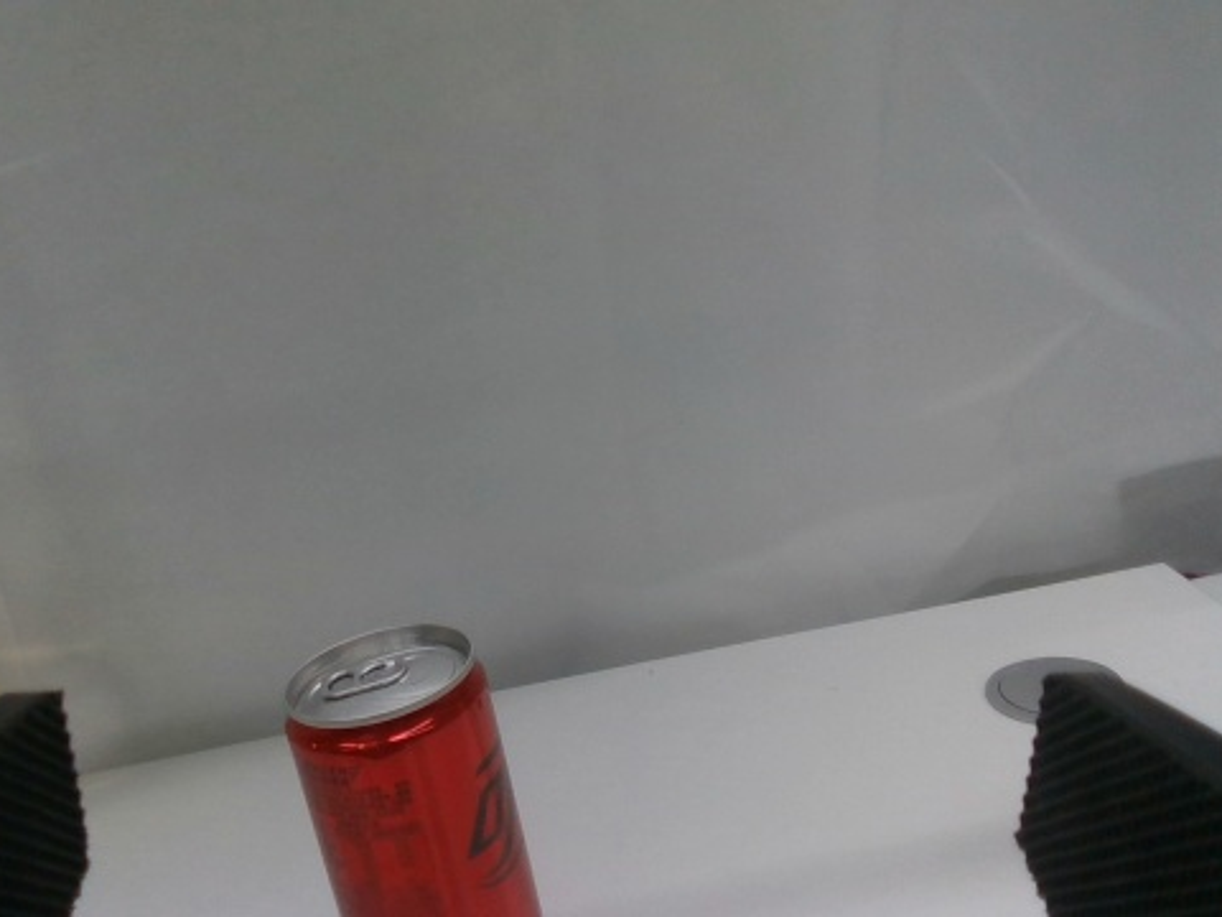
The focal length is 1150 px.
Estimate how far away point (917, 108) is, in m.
0.569
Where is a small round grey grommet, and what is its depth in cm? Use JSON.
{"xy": [1017, 678], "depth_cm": 52.8}
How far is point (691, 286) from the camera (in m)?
0.584
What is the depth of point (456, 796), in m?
0.302
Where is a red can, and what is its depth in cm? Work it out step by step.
Location: (390, 727)
Edge pixels: (309, 808), (505, 763)
Apparent size = sqrt((505 - 309)^2 + (808 - 763)^2) = 201 px
Real size: about 5.4 cm
Distance = focal length * real size / apparent size = 1150 * 5.4 / 201 = 30.9 cm
